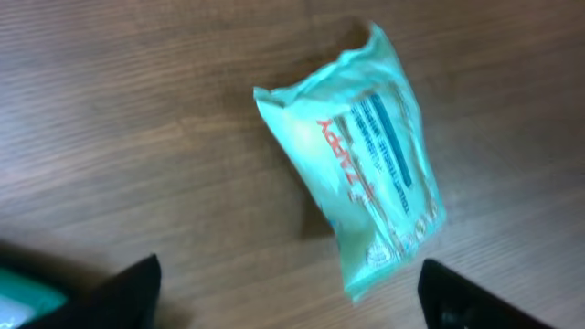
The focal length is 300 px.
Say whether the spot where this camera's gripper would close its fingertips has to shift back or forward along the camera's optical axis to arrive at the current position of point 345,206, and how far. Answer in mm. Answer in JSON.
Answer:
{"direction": "forward", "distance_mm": 48}

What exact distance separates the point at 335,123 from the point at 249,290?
114 mm

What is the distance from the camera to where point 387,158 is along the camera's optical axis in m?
0.14

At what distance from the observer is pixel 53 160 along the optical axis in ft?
0.45

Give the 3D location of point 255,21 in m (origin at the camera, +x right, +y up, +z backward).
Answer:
(-0.017, 0.070, -0.145)

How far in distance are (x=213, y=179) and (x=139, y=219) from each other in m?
0.04

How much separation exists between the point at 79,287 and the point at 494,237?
0.27 meters

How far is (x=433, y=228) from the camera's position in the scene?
16.7 centimetres

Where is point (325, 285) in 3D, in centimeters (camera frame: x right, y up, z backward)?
(2.3, -7.9, -19.1)

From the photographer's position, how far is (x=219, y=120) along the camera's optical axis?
0.495 feet

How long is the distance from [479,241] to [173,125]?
0.732ft

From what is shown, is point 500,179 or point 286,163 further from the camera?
point 500,179

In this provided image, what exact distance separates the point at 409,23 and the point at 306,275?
160 mm

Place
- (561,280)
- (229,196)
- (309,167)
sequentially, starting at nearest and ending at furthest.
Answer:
(309,167) → (229,196) → (561,280)

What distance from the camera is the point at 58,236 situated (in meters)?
0.14

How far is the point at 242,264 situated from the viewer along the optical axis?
0.566 ft

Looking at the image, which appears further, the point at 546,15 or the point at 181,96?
the point at 546,15

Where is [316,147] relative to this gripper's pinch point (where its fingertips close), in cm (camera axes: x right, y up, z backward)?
(1.2, 4.2, -3.4)

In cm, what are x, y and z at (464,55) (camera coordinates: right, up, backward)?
(10.6, 6.6, -17.8)

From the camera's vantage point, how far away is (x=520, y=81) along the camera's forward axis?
193mm

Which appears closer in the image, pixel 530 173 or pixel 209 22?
pixel 209 22

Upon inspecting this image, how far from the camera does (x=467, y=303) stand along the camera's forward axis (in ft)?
0.23

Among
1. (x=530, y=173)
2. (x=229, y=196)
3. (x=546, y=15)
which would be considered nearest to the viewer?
(x=229, y=196)

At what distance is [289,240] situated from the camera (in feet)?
0.58

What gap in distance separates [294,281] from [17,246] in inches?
5.69

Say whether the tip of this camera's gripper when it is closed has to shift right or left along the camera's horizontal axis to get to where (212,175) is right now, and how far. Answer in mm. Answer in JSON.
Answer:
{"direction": "left", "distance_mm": 40}

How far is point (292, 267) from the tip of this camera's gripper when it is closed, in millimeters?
91
